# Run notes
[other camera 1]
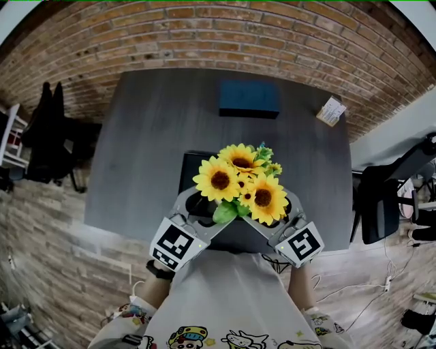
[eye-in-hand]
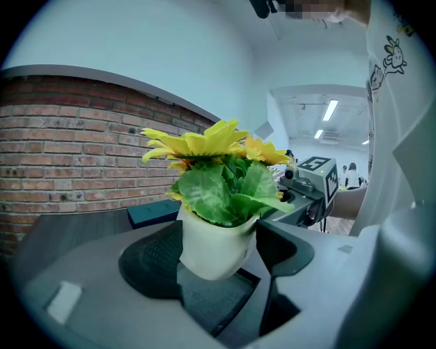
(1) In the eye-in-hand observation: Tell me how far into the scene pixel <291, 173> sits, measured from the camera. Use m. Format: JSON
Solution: {"answer_m": 0.175}
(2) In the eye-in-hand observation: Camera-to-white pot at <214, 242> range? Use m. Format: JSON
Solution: {"answer_m": 0.056}
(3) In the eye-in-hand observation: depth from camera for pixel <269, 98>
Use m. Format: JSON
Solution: {"answer_m": 1.064}
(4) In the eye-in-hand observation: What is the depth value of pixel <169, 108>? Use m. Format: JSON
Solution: {"answer_m": 0.571}
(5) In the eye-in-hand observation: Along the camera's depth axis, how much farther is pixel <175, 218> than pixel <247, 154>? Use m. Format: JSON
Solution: {"answer_m": 0.384}
